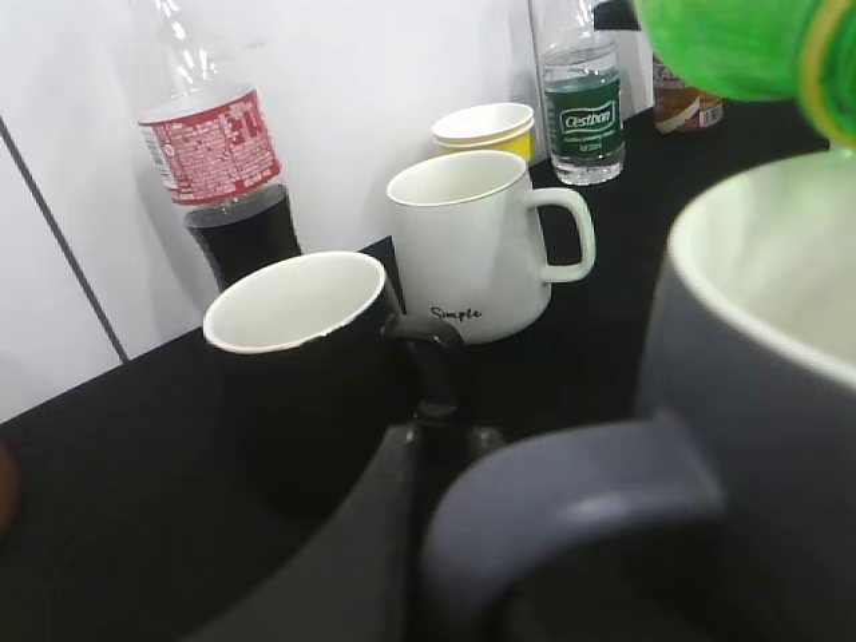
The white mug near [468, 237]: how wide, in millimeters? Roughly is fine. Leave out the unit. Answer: 109
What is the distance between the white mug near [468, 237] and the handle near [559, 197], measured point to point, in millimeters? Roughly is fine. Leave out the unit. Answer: 53
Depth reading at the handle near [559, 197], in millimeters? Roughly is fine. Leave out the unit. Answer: 346
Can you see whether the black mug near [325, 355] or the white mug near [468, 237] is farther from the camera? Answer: white mug
